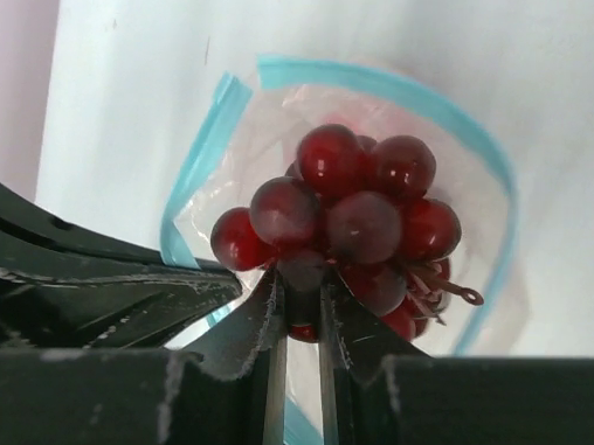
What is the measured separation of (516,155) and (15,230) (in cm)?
30.6

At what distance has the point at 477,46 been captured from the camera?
1.070ft

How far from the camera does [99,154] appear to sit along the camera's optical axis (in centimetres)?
53.5

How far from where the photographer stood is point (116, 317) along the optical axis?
19.9 centimetres

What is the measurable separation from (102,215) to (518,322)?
0.454m

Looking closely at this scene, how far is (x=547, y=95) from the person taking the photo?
0.306m

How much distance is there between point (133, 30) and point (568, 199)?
453 mm

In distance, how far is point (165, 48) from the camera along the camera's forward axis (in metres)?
0.472

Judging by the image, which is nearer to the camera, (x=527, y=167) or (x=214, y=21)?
(x=527, y=167)

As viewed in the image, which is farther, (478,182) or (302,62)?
(302,62)

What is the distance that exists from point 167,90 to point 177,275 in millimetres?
318

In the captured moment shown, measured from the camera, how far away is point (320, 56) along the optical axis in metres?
0.386

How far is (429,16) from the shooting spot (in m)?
0.341

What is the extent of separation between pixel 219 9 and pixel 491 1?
0.248 m

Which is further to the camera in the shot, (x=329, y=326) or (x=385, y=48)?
(x=385, y=48)

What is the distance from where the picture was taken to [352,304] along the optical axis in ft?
0.348

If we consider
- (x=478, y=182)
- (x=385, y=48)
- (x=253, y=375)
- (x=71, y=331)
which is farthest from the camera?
(x=385, y=48)

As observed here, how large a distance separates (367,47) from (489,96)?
0.345ft

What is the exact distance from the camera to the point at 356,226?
0.148 metres

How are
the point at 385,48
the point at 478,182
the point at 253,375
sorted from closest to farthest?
the point at 253,375, the point at 478,182, the point at 385,48

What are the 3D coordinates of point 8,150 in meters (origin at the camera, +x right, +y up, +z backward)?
(-0.368, 0.093, -0.581)

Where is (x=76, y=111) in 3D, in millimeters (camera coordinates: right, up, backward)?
(-267, 135, -552)

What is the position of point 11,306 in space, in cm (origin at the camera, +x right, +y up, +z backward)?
(-10.9, -3.2, -17.3)
